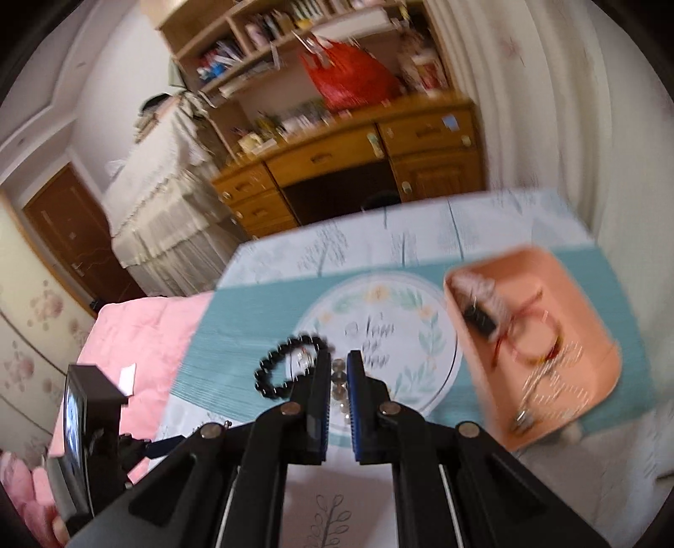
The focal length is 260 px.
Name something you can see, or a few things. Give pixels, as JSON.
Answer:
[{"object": "peach tray", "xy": [598, 371]}]

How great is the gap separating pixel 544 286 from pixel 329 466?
29.3cm

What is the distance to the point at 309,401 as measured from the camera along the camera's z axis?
0.09m

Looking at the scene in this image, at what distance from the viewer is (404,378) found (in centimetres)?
23.8

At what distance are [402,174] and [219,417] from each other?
0.94m

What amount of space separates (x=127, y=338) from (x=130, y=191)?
1185 millimetres

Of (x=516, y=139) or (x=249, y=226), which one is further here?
(x=249, y=226)

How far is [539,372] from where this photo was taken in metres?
0.18

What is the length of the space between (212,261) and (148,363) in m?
0.88

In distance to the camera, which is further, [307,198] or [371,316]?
[307,198]

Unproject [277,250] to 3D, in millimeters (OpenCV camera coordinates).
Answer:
(-116, -76, 483)

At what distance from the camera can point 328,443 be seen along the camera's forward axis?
0.22 m

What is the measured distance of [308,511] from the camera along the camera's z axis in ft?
0.58

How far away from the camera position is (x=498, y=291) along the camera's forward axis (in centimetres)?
24.8

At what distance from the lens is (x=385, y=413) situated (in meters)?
0.08

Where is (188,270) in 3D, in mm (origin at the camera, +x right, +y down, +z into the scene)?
(-1001, -129, 1522)

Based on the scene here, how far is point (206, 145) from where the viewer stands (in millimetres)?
1103

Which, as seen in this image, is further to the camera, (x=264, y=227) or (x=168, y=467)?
(x=264, y=227)
